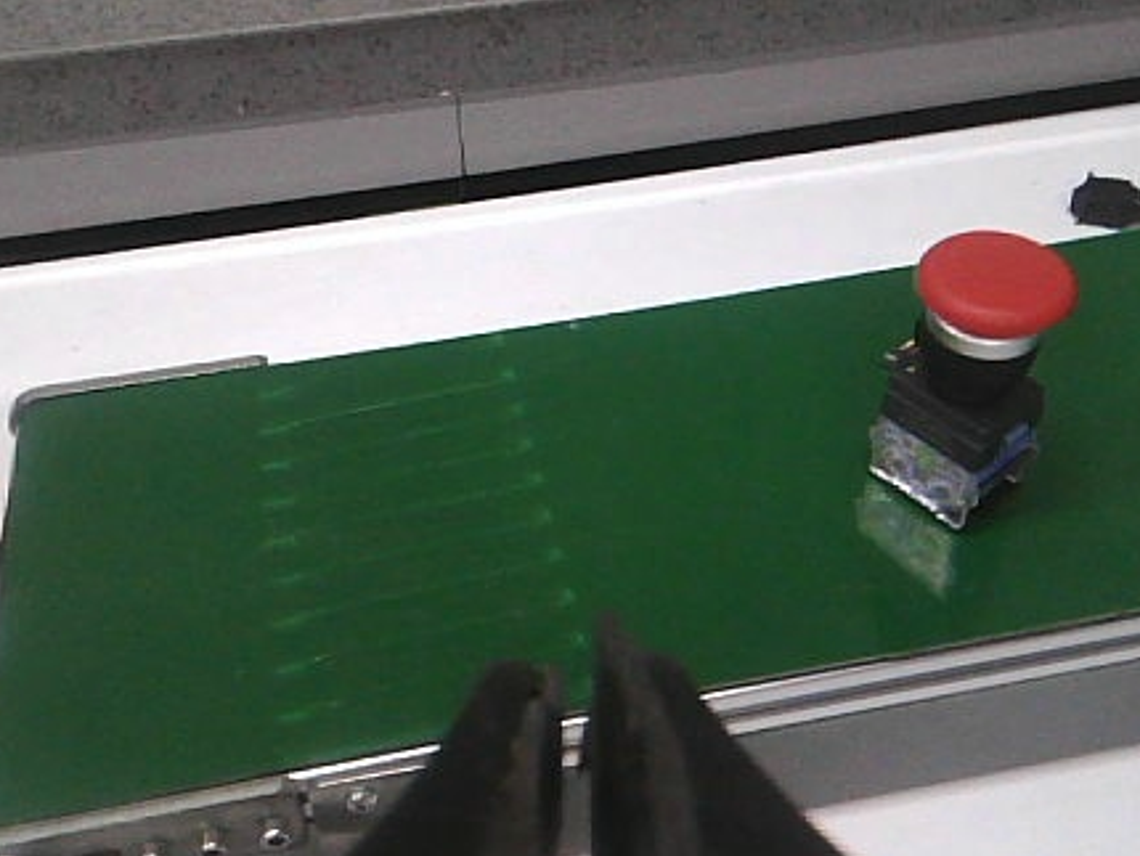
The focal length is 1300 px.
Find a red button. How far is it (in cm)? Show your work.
Location: (990, 284)
Edges: (918, 284), (1075, 284)
Size in the image = 1075 − 918 = 157 px
Real size ≈ 3.6 cm
Depth = focal length × real size / size in the image = 1300 × 3.6 / 157 = 29.8 cm
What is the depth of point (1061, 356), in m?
0.408
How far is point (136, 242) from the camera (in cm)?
57.8
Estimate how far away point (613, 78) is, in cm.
56.2
